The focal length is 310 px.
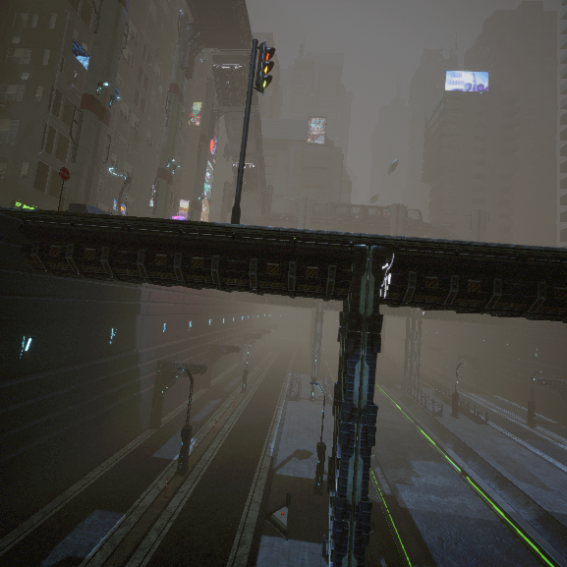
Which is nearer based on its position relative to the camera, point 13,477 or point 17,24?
point 13,477

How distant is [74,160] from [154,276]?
13791 mm

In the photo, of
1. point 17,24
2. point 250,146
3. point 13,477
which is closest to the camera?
point 13,477

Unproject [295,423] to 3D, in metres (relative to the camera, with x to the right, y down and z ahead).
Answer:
(1.01, 11.88, 27.30)

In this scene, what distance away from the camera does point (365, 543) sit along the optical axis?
10154 millimetres

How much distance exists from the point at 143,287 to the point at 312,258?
47.8 feet

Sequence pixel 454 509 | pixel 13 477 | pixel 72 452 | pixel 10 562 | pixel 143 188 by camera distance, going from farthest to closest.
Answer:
pixel 143 188 → pixel 454 509 → pixel 72 452 → pixel 13 477 → pixel 10 562

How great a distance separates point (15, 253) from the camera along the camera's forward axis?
446 inches

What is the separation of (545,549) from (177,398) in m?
25.8

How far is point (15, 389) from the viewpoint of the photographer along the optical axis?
11955 millimetres

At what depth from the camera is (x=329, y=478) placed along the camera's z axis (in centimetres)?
1288

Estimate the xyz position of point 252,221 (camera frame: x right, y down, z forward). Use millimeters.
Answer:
(-6250, -12445, 62059)

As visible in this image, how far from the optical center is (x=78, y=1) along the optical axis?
2486cm

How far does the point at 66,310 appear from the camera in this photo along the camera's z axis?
554 inches

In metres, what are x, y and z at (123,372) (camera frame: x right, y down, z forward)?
(-9.67, 5.35, 19.13)

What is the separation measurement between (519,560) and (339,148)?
239 ft

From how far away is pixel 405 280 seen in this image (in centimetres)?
1044

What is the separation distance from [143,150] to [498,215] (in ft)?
236

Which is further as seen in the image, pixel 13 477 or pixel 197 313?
pixel 197 313

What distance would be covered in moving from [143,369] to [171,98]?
2643cm

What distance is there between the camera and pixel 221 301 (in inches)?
1560

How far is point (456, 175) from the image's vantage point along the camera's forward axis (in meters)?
71.2
